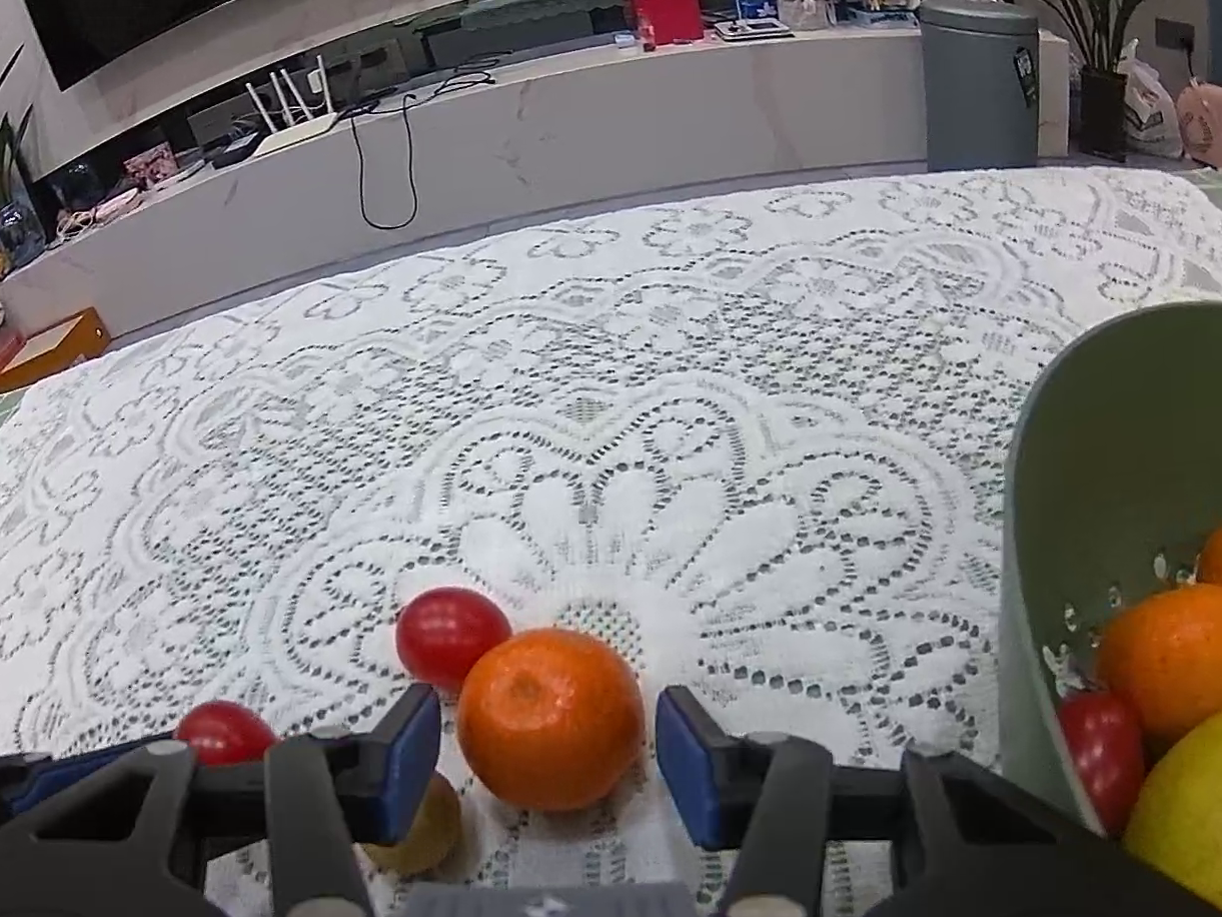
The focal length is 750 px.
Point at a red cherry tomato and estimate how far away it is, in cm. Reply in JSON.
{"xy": [450, 625], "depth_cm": 19.9}
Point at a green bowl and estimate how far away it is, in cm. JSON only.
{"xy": [1173, 421], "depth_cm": 14.2}
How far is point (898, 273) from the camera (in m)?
0.32
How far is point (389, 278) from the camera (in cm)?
44.0
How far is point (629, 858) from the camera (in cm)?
16.4
